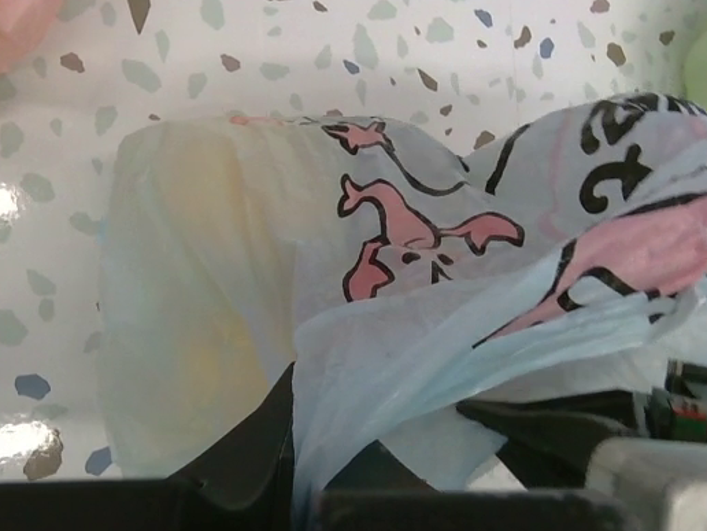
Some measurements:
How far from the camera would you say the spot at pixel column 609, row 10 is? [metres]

The spot at pixel column 609, row 10 sits about 0.412 metres away.

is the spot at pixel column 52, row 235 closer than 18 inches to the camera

Yes.

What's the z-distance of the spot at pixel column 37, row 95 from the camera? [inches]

Approximately 10.0 inches.

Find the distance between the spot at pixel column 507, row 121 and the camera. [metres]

0.373 metres from the camera.

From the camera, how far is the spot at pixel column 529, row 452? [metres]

0.206 metres.

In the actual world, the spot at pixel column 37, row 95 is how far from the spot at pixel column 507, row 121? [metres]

They're about 0.285 metres apart.

